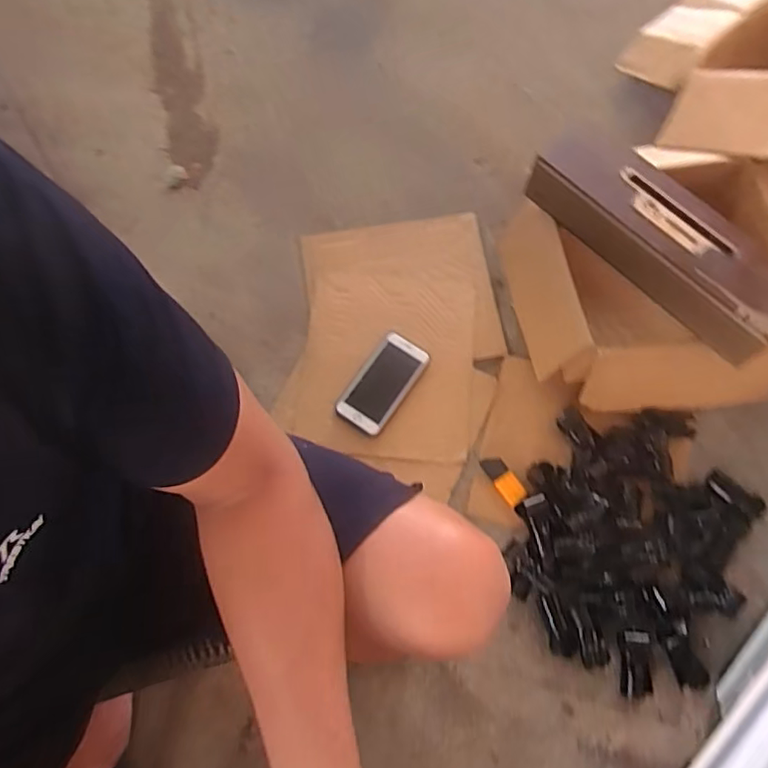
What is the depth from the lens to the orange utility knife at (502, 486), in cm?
81.1
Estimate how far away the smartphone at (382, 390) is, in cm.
87.3
